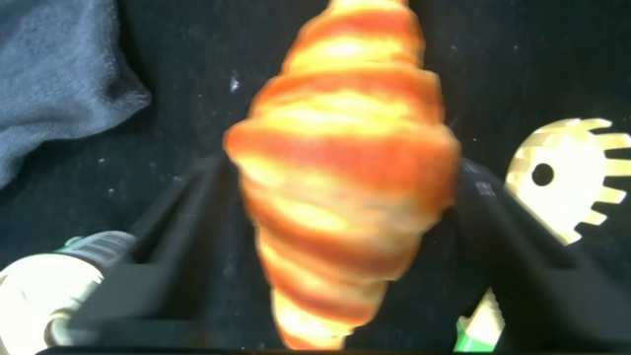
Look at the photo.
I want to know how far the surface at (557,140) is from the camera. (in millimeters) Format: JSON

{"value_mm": 126}

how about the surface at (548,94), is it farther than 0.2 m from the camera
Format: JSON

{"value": false}

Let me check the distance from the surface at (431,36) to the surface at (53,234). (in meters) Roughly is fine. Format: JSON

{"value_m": 0.19}

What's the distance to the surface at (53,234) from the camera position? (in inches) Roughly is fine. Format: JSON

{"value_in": 6}

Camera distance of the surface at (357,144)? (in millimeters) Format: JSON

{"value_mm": 94}

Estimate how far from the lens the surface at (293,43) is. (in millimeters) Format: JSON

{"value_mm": 130}

